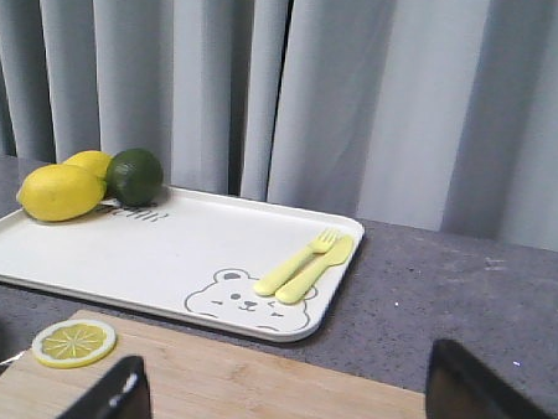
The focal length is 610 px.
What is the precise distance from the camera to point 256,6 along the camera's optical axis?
2.365ft

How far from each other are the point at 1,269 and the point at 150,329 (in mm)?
196

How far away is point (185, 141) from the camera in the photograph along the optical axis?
819 mm

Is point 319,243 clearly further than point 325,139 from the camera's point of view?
No

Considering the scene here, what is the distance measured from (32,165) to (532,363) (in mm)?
703

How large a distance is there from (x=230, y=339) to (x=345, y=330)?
101 mm

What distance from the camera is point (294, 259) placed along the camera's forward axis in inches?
24.39

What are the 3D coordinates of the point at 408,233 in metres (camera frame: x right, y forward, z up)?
(0.154, 0.726, -0.029)

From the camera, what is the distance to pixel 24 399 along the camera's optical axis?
40.3 cm

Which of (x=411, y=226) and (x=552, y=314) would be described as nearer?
(x=552, y=314)

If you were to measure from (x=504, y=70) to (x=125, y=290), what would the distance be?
0.472 metres

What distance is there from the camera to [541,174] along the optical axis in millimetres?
721

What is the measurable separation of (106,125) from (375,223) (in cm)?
39.1

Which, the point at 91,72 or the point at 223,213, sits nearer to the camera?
the point at 223,213

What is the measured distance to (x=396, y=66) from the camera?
2.425 feet

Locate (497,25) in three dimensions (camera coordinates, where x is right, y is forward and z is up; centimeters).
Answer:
(23.4, 66.3, 19.7)

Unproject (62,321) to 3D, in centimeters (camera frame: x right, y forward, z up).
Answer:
(-17.0, 47.9, -8.8)

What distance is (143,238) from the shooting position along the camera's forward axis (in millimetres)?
666

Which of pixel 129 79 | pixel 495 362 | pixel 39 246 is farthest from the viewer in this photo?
pixel 129 79

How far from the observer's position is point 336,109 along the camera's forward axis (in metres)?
0.761

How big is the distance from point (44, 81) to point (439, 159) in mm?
570

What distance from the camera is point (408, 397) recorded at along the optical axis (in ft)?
1.381

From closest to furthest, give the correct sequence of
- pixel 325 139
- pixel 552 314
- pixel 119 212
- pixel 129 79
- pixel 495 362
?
pixel 495 362 → pixel 552 314 → pixel 119 212 → pixel 325 139 → pixel 129 79
